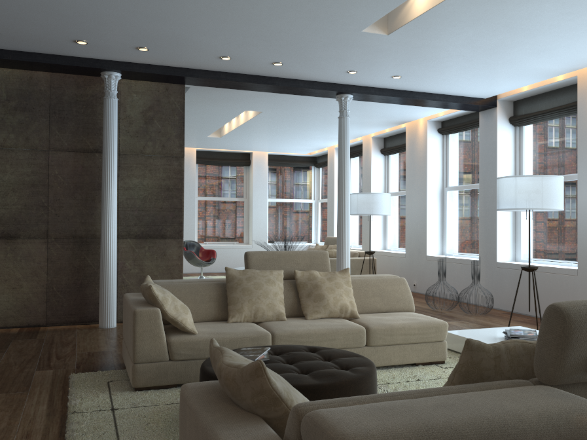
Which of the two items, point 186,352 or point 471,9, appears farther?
point 471,9

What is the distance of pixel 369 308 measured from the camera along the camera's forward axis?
519 cm

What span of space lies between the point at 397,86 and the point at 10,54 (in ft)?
15.0

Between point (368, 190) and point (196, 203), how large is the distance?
4.59m

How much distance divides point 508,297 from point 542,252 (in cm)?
77

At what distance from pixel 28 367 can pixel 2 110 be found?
3.18m

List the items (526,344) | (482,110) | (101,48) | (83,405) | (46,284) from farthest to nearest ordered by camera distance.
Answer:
(482,110) → (46,284) → (101,48) → (83,405) → (526,344)

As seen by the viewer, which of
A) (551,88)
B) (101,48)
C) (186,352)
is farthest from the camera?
(551,88)

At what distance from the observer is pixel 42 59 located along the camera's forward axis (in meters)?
6.23

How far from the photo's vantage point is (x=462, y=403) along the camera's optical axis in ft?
5.10

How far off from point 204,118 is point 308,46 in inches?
175

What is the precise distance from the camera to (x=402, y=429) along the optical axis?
4.52 feet

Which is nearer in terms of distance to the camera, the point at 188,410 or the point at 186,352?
the point at 188,410

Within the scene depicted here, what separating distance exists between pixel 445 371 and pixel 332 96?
428 cm

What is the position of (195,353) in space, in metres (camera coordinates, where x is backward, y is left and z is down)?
(-4.13, 0.70, 0.95)

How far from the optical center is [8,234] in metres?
6.50

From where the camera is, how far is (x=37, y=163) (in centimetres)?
660

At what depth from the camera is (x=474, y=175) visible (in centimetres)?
935

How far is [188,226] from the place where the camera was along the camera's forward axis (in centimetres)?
1396

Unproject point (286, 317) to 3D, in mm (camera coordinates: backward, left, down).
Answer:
(-4931, 55, 824)

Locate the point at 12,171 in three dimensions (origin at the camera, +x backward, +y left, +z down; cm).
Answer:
(-652, 314, -54)

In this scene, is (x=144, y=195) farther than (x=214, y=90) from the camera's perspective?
No

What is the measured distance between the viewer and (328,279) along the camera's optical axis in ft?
16.6
